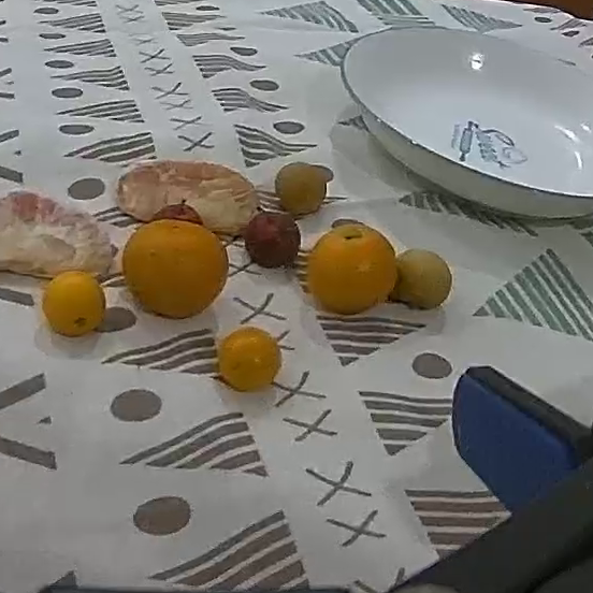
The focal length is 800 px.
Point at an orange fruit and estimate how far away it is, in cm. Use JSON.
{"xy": [176, 263], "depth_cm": 31.6}
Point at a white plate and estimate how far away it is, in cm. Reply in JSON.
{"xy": [499, 123], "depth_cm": 49.9}
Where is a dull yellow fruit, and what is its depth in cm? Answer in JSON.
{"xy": [427, 278], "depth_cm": 33.9}
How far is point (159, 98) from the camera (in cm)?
48.0
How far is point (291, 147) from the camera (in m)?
0.444
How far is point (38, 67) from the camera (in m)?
0.498
